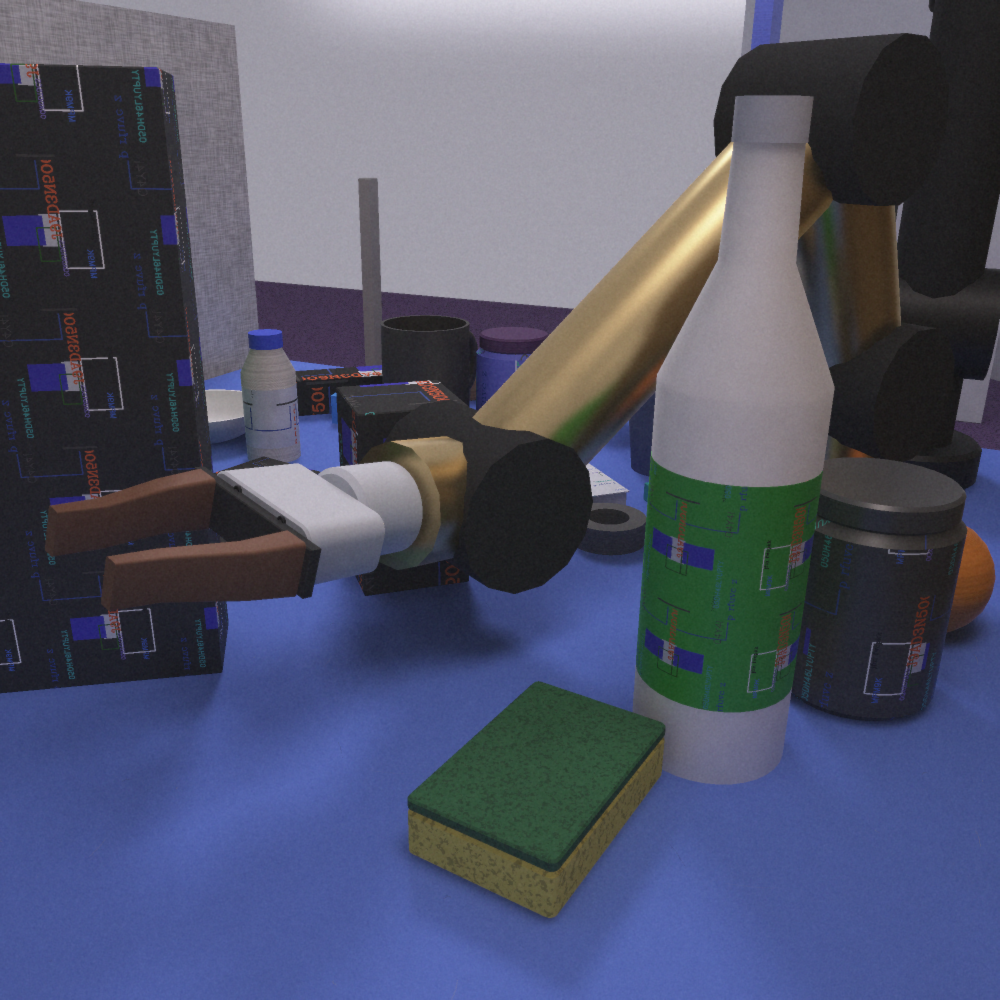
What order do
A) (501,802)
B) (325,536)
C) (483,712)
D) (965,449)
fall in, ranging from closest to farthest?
(501,802) < (325,536) < (483,712) < (965,449)

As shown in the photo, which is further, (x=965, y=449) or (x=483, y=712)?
(x=965, y=449)

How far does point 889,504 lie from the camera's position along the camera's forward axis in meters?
0.46

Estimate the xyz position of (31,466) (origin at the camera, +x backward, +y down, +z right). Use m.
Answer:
(-0.475, -0.017, -0.234)

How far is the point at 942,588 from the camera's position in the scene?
0.47 metres

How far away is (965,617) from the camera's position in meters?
0.56

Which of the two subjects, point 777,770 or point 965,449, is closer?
point 777,770

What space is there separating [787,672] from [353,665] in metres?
0.24

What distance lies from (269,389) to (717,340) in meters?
0.55

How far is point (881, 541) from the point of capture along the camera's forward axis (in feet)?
1.51

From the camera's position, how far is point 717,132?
1.873 ft

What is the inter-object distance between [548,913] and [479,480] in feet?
0.70

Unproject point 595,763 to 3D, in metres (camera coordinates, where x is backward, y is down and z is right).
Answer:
(-0.416, 0.115, 0.042)

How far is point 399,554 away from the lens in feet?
1.66

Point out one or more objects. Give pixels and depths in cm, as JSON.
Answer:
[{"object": "jar", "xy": [879, 588], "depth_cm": 46.7}]

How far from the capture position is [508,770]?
1.346 feet

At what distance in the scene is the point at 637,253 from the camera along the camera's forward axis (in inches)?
21.19

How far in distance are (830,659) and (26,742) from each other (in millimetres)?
409
